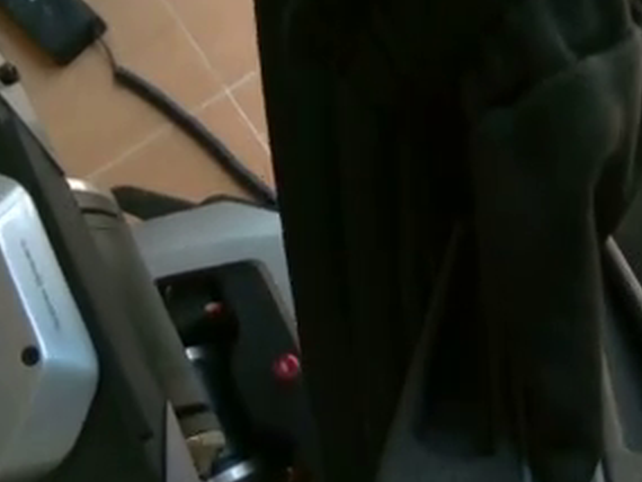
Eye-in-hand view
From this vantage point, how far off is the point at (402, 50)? 0.106 meters
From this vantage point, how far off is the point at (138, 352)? 0.359 meters
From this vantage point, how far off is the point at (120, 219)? 0.465 meters
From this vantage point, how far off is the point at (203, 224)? 0.906 meters
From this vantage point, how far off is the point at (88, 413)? 0.328 meters
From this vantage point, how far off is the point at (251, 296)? 0.877 meters
